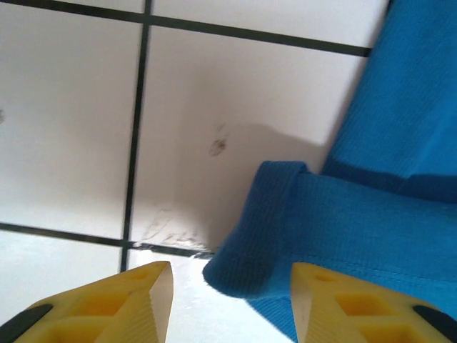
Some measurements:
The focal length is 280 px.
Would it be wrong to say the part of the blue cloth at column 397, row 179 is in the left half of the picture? Yes
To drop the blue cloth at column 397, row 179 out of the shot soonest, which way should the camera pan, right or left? Left
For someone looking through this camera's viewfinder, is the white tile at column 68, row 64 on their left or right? Left
